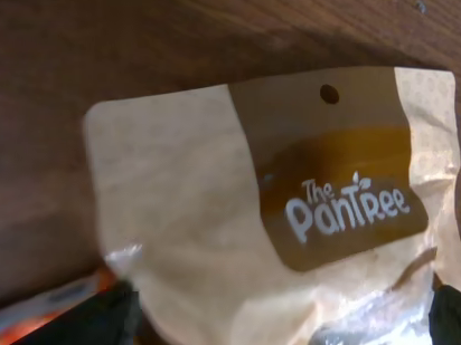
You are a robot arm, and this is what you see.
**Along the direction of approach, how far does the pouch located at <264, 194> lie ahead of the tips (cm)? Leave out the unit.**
2.9

